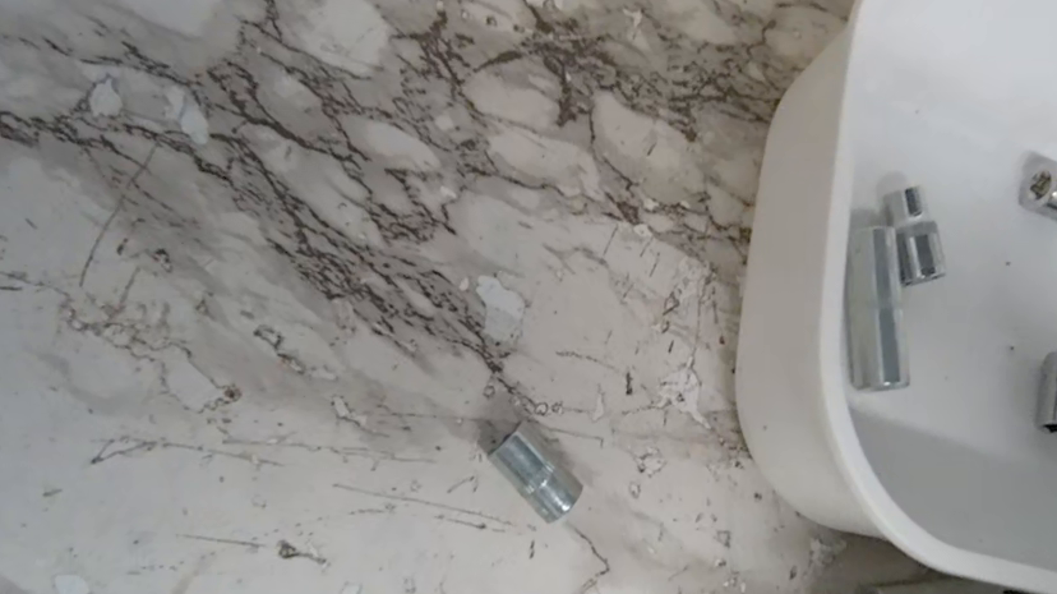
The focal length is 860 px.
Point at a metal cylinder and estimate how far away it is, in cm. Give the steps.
Location: (536, 474)
Opposite edges: (508, 436), (569, 510)
Size in the image = √((569 - 508)² + (510 - 436)²) = 96 px
Actual size ≈ 2.5 cm
Depth = focal length · actual size / size in the image = 860 · 2.5 / 96 = 22.4 cm
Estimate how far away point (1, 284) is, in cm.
19.6
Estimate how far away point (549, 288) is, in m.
0.246
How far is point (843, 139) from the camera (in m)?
0.208
